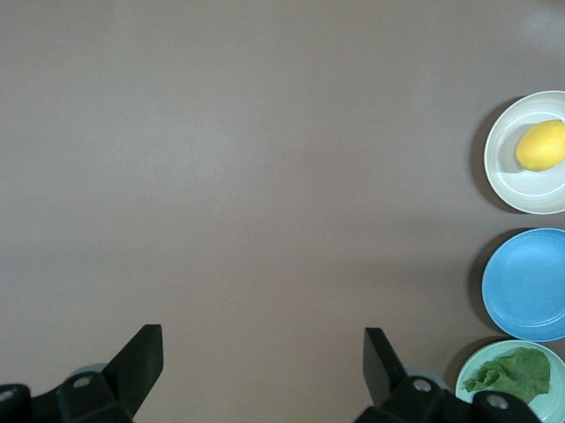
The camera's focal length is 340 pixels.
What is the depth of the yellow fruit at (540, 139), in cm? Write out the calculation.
Physical size ≈ 7.2 cm
Edge pixels: (540, 122), (540, 170)
Apparent size = 170 - 122 = 48 px
Depth = focal length * physical size / apparent size = 340 * 7.2 / 48 = 51.0 cm
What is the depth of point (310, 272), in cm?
61.0
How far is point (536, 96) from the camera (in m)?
0.538
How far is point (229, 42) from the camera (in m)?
0.577
